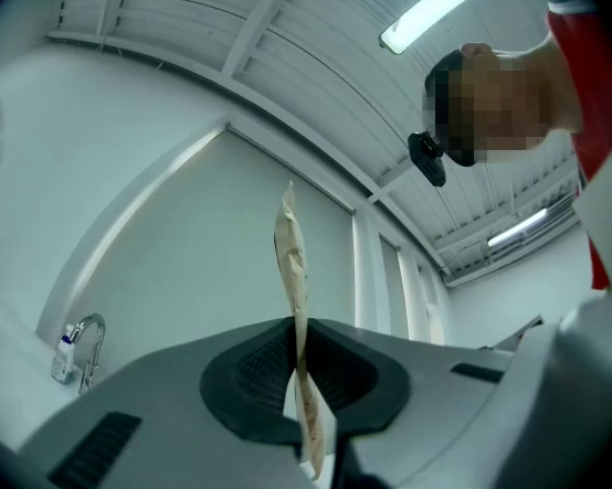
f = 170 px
1. Estimate how far from the lens pixel (323,214) is.
Options: 1.46 m | 0.30 m | 0.67 m
1.46 m
2. Give the 3D distance separating the tan paper packet at (292,264) and pixel (323,214).
Options: 2.08 m | 1.40 m | 0.64 m | 0.94 m
1.40 m
3. Check if pixel (327,184) is closer to camera than the tan paper packet at (292,264).
Options: No | Yes
No
4. How distant is pixel (412,323) from pixel (158,294)?
Options: 3.73 m | 1.37 m | 2.26 m | 0.83 m
2.26 m
5. Find the distance between pixel (414,120) and the camera.
Options: 1.20 m | 0.68 m
1.20 m
6. Is pixel (394,241) nearer to the camera than pixel (158,294), or the other way round?
Options: pixel (394,241) | pixel (158,294)
pixel (158,294)
7. Range to pixel (412,323)?
Options: 2.99 m | 1.66 m
1.66 m
8. How far back from the lens is pixel (201,295)?
Options: 0.64 m | 0.10 m | 0.34 m | 0.18 m
0.64 m
